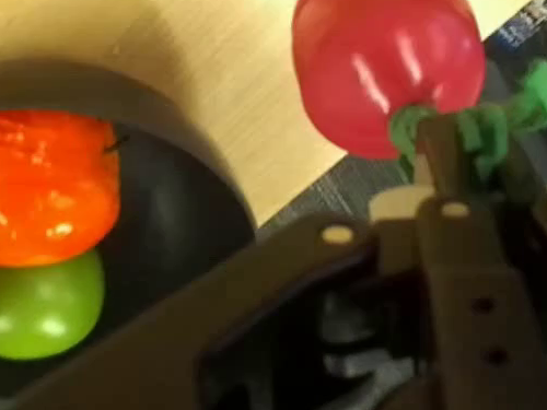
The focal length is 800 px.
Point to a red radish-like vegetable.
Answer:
(384,35)

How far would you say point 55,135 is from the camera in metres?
0.290

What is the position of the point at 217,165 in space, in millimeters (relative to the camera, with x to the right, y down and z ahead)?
(-20, -15, 301)

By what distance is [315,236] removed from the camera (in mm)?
119

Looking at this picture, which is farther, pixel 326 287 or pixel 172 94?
pixel 172 94

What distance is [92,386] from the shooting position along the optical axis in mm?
91

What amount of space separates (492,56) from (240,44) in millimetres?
1192

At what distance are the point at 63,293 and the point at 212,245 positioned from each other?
66mm

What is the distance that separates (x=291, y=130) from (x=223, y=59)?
0.052 meters

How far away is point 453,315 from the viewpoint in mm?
92

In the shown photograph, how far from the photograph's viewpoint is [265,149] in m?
0.383

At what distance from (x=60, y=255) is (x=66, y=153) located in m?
0.044

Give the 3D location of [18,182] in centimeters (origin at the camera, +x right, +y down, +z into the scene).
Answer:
(-8.8, -0.8, 29.0)

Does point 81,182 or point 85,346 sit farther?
point 85,346

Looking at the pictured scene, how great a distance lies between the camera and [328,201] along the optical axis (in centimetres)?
164.8

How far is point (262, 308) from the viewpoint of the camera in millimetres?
103

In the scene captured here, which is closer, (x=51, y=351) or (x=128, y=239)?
(x=51, y=351)

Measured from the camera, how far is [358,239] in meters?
0.117
